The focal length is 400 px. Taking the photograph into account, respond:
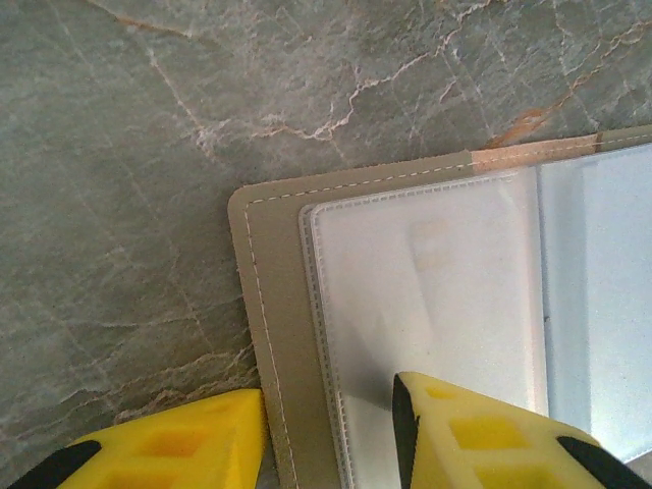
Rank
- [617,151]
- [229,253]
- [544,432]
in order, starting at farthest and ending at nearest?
[617,151], [229,253], [544,432]

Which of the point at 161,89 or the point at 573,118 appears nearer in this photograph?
the point at 161,89

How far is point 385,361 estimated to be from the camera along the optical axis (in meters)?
0.100

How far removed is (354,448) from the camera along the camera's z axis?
0.331 ft

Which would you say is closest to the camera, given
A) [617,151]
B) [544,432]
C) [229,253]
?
[544,432]

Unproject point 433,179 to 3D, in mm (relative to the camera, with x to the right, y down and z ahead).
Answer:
(28, -16, 99)

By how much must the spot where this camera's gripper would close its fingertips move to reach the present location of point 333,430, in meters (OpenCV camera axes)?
(0.002, 0.011, 0.005)

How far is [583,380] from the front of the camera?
0.119m

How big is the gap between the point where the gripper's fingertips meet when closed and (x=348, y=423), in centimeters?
1.4

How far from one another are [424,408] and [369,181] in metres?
0.050

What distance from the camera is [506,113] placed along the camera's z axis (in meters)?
0.104

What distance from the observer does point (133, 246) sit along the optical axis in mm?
82

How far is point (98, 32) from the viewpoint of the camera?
7.5 cm

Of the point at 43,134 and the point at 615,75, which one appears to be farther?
the point at 615,75

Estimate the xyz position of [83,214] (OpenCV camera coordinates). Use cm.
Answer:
(-4.7, -0.6, 7.8)

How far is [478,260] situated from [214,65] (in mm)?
78

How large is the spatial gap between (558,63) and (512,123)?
2.2 cm

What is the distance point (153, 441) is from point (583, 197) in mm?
117

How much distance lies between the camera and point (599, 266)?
0.376 feet

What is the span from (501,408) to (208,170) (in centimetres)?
7.3

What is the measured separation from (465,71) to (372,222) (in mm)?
45

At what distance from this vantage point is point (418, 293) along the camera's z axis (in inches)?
3.91

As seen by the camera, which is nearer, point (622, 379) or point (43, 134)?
point (43, 134)

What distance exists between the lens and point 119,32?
0.249ft

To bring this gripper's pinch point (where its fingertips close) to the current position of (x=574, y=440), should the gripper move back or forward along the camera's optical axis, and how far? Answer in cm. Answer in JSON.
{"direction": "back", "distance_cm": 3.2}

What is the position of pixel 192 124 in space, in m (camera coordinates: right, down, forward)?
(-0.026, -0.025, 0.082)

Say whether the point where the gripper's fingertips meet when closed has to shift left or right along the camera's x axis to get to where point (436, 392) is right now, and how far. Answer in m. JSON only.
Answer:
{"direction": "right", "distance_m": 0.022}
